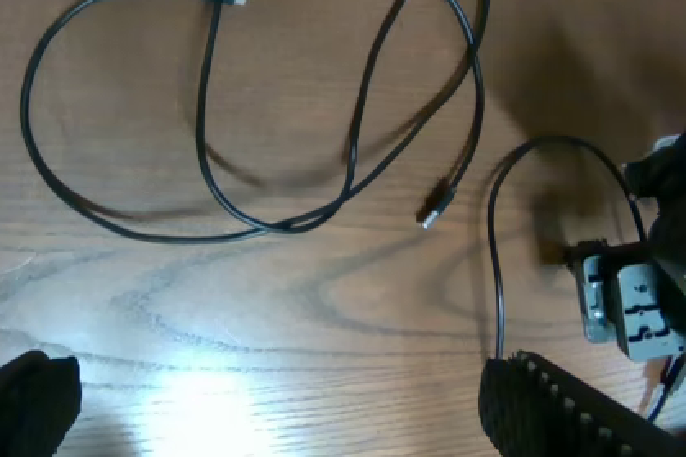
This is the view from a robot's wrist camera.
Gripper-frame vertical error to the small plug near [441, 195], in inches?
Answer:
down: 3.8 inches
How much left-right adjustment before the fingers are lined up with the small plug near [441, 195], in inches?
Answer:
right: 4.4 inches
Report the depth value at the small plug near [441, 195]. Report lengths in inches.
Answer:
15.0 inches
